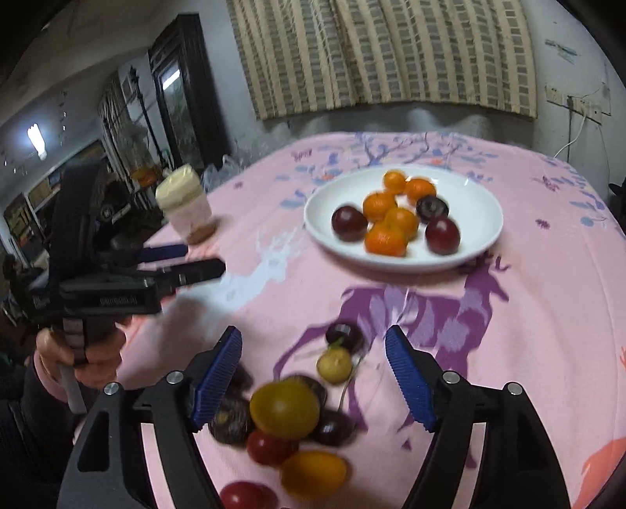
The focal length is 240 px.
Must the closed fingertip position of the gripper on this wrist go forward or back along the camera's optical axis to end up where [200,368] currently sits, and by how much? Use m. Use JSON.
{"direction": "back", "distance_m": 0.050}

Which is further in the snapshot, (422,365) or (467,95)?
(467,95)

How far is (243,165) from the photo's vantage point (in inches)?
59.02

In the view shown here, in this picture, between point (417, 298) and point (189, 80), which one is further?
point (189, 80)

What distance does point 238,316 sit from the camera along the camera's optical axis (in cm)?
23.7

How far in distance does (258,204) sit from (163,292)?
0.333 metres

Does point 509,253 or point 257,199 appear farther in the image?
point 257,199

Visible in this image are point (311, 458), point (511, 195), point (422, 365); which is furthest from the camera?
point (511, 195)

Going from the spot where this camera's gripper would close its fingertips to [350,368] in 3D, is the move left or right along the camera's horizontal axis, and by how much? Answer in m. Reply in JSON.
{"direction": "right", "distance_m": 0.025}

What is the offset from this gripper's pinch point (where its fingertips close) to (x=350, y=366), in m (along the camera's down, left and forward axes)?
(0.034, -0.024, 0.030)

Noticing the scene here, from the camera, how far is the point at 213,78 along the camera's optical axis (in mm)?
1163

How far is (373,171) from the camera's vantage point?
37.1 cm

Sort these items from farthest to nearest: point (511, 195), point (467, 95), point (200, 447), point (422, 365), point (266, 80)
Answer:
point (266, 80)
point (467, 95)
point (511, 195)
point (200, 447)
point (422, 365)

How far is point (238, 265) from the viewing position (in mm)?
303

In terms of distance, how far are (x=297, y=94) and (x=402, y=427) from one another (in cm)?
132.9

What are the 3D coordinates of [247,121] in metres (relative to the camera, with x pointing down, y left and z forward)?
(-0.948, 0.435, 1.328)

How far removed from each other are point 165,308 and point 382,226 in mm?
283

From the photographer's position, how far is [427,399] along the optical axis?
0.223ft

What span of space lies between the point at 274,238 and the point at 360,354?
8.11 inches

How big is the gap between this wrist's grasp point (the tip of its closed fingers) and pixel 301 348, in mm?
74

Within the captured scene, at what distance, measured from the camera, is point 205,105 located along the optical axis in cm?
122.0

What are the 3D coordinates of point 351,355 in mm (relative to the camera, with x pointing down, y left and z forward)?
(68, -28, 176)

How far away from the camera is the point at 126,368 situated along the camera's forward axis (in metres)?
0.203

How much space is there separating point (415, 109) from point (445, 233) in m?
0.964

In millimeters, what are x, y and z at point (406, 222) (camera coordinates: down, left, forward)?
(-47, -97, 238)

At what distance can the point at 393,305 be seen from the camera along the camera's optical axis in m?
0.203

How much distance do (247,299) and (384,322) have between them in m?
0.144
